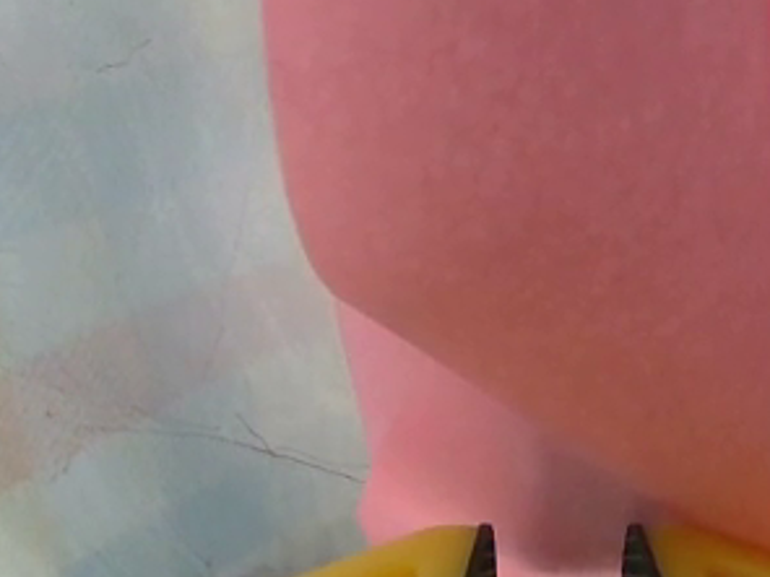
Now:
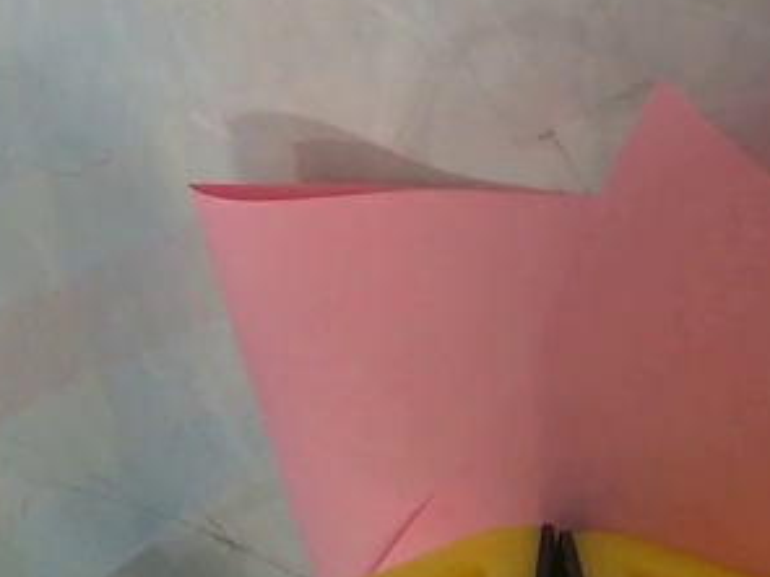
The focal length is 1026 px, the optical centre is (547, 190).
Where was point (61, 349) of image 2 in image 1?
[103, 269]
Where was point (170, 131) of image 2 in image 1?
out of view
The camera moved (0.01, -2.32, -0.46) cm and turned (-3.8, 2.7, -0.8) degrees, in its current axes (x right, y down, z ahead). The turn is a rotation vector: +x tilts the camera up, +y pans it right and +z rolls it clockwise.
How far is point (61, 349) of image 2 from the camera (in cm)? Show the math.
Match in image 1: (103, 269)
Lens distortion: small
Corrected for the turn = (103, 269) rotated by (3.8, -2.7, 0.8) degrees = (45, 195)
Parallax in y = 195 - 349 = -154 px
Pixels from centre = 195 - 190 = 5 px
Depth = (focal length * move down - pixels from centre * move ahead) / parallax = (1026 * (-2.32) - 5 * (-0.46)) / (-154) = (-2380.32 - (-2.3)) / (-154) = -2378.02 / (-154) = 15.4 cm
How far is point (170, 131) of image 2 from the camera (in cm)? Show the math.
Match in image 1: out of view, so can't triangulate
Depth by eye: about 11.1 cm
